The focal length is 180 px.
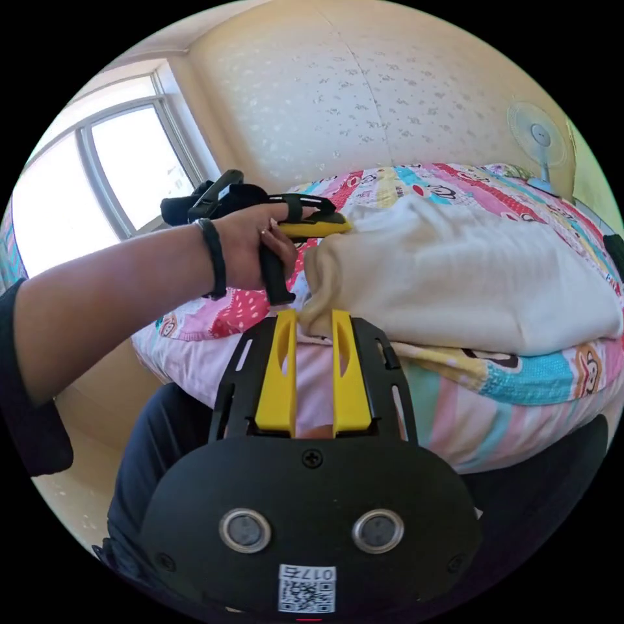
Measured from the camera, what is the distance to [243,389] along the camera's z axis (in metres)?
0.07

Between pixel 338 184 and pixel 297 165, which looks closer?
pixel 338 184

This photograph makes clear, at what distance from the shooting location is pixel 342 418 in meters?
0.06

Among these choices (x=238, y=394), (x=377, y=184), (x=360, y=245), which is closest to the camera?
(x=238, y=394)

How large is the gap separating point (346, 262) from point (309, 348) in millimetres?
93

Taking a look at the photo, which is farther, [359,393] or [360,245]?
[360,245]

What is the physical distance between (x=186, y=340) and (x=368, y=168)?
5.315 feet

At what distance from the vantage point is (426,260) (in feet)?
0.52

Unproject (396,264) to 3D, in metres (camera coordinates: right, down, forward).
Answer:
(0.084, -0.055, 0.167)

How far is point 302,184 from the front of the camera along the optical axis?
134.9cm

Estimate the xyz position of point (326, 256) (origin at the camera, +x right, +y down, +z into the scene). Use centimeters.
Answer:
(1.6, -6.6, 18.6)

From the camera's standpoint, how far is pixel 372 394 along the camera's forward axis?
0.07 meters

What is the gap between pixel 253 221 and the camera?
15.0cm

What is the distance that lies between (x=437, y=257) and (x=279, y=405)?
0.649ft

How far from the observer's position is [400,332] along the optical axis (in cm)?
14.6

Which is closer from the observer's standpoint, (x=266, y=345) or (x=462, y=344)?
(x=266, y=345)

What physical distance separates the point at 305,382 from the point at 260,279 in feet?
0.35

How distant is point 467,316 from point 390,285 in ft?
0.25

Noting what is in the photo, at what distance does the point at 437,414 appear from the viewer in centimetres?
11.2

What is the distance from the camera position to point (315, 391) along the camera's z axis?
15.0 centimetres

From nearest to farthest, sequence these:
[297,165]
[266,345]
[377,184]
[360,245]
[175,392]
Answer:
[266,345] < [360,245] < [175,392] < [377,184] < [297,165]

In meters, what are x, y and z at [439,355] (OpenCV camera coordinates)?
(0.102, 0.028, 0.124)

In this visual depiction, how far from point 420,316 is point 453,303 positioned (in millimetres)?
37
